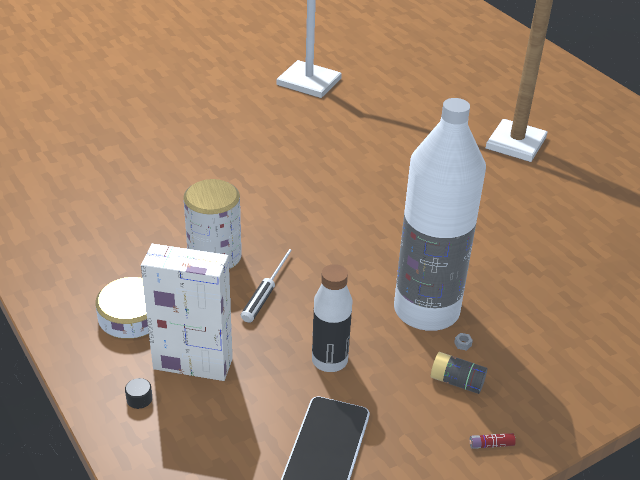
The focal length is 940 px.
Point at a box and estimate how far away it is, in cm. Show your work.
Location: (188, 311)
Endpoints: (147, 314), (230, 310)
Apparent span = √((230 − 147)² + (314 − 310)²) = 83 px
Actual span ≈ 9.5 cm
Distance from the camera = focal length × actual span ÷ apparent span = 940 × 9.5 ÷ 83 = 107.6 cm
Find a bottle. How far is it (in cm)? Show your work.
Location: (439, 222)
Endpoints: (405, 210), (476, 218)
Apparent span = √((476 − 405)² + (218 − 210)²) = 71 px
Actual span ≈ 8.4 cm
Distance from the camera = focal length × actual span ÷ apparent span = 940 × 8.4 ÷ 71 = 111.2 cm
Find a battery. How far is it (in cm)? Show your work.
Location: (458, 372)
Endpoints: (433, 364), (483, 381)
Apparent span = √((483 − 433)² + (381 − 364)²) = 53 px
Actual span ≈ 6.2 cm
Distance from the camera = focal length × actual span ÷ apparent span = 940 × 6.2 ÷ 53 = 110.0 cm
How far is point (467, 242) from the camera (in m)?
1.135
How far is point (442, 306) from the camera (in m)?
1.187
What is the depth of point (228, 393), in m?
1.121
